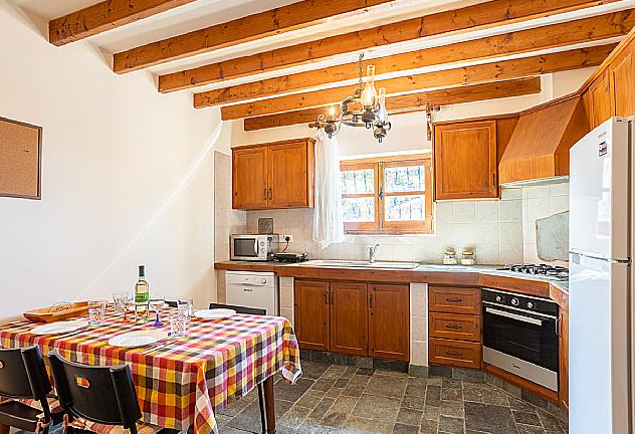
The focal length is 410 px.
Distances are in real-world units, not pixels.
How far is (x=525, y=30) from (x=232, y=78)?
2.26m

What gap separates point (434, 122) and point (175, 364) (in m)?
3.31

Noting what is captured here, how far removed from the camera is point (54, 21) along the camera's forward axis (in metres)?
2.69

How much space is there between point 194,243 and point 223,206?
2.32ft

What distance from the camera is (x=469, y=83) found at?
352 cm

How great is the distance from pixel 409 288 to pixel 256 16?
99.3 inches

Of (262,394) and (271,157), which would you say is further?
(271,157)

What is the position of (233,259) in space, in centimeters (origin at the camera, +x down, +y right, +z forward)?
(50, -98, 477)

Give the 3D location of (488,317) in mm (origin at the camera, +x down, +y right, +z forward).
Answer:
(833, 1411, 3404)

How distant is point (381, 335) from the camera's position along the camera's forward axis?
12.5 feet

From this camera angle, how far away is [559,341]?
9.31ft

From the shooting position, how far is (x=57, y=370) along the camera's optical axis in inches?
64.6

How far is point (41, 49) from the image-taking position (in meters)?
2.67

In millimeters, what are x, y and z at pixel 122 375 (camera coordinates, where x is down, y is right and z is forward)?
(582, -719, 1491)

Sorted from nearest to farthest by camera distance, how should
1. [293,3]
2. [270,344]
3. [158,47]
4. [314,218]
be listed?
[270,344]
[293,3]
[158,47]
[314,218]

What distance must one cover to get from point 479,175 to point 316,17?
2.08 meters

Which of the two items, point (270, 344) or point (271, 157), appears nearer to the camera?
point (270, 344)

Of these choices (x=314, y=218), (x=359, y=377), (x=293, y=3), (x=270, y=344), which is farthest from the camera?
(x=314, y=218)

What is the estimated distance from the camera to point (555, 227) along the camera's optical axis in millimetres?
3575

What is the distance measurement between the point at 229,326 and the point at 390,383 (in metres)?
1.87

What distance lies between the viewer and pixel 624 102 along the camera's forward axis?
234cm

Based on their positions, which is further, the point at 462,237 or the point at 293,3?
the point at 462,237

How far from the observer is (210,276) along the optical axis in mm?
4445
